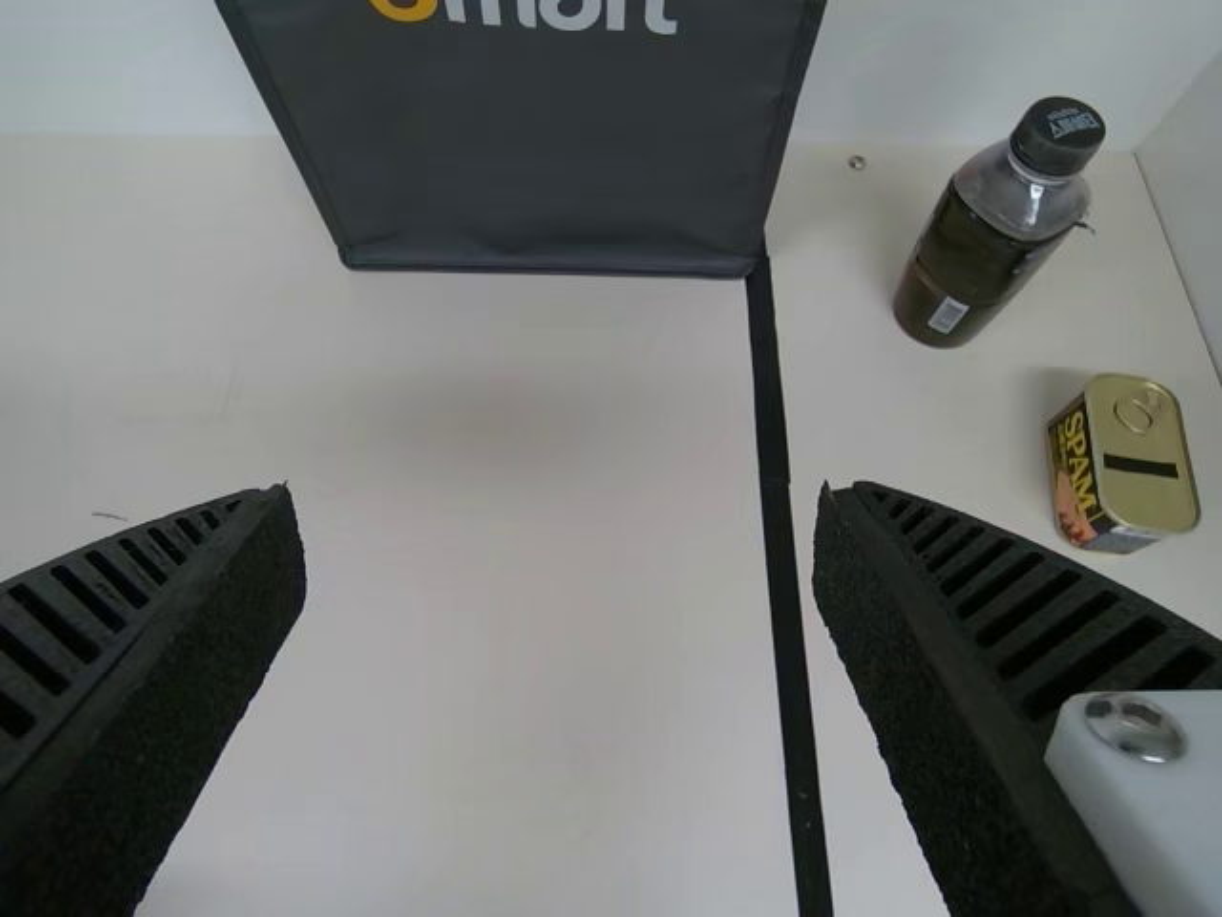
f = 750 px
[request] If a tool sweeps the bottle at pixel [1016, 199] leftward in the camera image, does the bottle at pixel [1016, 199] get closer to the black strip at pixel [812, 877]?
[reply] yes
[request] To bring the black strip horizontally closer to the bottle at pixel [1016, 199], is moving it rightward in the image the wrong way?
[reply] no
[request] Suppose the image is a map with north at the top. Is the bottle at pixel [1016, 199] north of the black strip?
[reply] yes
